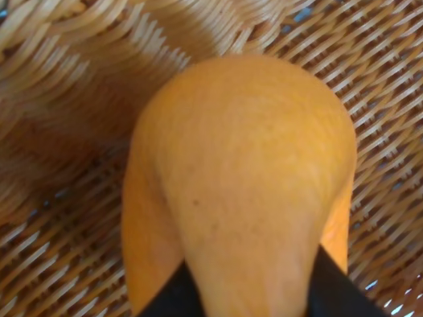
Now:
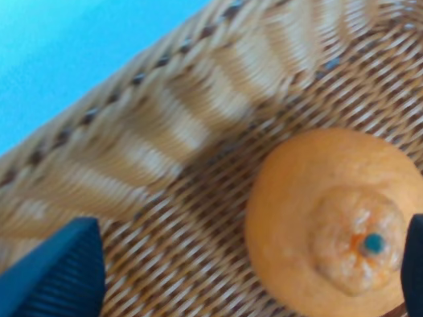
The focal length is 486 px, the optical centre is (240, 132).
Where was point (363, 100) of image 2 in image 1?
[339, 64]
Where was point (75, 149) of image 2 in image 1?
out of view
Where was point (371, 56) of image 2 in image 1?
[353, 7]
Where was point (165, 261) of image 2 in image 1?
[76, 273]
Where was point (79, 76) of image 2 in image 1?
out of view
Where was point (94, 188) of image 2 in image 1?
out of view
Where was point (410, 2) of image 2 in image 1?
out of view
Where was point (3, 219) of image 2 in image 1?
out of view
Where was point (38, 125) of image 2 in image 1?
out of view
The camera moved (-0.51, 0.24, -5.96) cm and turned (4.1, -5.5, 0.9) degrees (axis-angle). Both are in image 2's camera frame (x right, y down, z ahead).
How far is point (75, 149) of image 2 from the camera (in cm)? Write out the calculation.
Match in image 1: out of view, so can't triangulate
Depth ≈ 17.2 cm
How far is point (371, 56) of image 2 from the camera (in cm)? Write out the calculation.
Match in image 1: (353, 7)
Lens distortion: small
Without the rotation = (353, 7) rotated by (-4.1, 5.5, -0.9) degrees = (399, 38)
Parallax in x = 399 - 371 = 28 px
Pixels from centre = 399 - 240 = 159 px
Depth = (focal length * move right - pixels from centre * move ahead) / parallax = (486 * (-0.51) - 159 * (-5.96)) / 28 = (-247.86 - (-947.64)) / 28 = 699.78 / 28 = 25.0 cm
